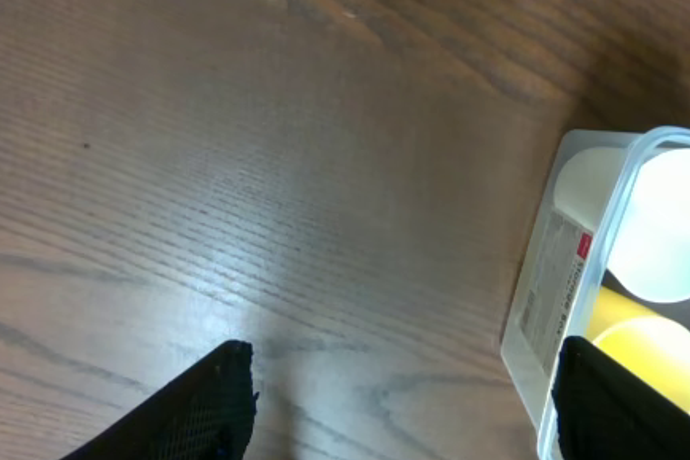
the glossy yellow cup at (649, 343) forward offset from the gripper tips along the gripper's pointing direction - 136 millimeters.
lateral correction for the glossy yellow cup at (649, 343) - Right.
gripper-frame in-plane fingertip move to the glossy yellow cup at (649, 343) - Right: 136 millimeters; down: 123 millimeters.
